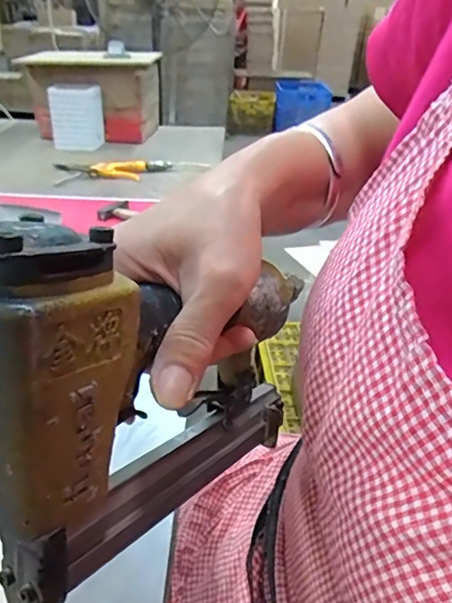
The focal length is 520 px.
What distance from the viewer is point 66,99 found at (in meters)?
1.33

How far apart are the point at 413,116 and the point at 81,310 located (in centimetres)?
17.0

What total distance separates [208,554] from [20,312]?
0.32m

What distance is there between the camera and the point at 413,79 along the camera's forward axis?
0.891 ft

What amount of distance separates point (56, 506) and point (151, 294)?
93mm

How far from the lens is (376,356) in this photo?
17.4 cm

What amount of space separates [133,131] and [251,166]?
4.218ft

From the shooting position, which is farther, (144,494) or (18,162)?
(18,162)

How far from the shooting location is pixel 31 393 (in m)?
0.15

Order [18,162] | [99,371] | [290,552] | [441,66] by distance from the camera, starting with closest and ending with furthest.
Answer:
[99,371]
[441,66]
[290,552]
[18,162]

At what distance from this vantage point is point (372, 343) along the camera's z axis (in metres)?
0.18

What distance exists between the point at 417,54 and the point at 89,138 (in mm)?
1266

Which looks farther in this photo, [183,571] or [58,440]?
[183,571]

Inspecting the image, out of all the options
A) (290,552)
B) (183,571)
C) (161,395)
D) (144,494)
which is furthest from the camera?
(183,571)

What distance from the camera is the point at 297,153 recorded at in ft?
0.97

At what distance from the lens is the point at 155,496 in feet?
0.82

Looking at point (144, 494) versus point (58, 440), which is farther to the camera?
point (144, 494)

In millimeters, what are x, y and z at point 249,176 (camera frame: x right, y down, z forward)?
(11, -61, 259)

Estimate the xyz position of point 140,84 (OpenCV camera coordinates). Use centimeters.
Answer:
(-23.7, -59.0, 145.0)

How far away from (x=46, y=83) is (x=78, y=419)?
4.390ft

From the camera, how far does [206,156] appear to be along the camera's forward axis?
1.57 meters

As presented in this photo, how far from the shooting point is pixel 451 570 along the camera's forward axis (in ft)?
0.46

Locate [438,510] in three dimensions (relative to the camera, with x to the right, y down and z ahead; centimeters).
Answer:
(6.1, 6.0, 14.7)
